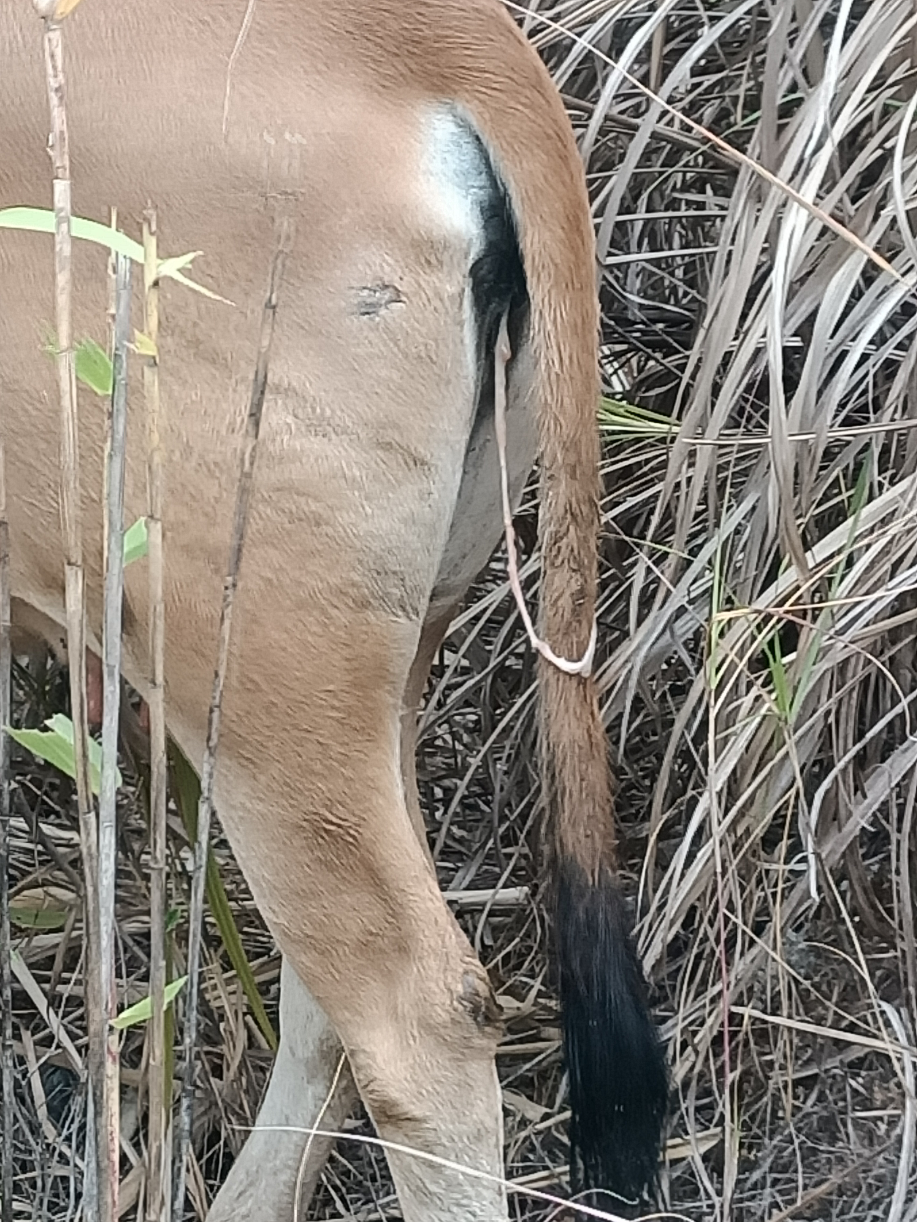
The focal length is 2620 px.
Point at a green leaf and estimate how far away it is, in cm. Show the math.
Position in the image: (215, 889)
Endpoints: (169, 742), (274, 1050)
Apparent size = sqrt((274 - 169)**2 + (1050 - 742)**2) = 325 px
Physical size ~ 27.0 cm
Depth = focal length * physical size / apparent size = 2620 * 27.0 / 325 = 217.7 cm
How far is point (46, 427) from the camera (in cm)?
187.0
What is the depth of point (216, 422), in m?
1.831
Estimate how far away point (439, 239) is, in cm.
183.3
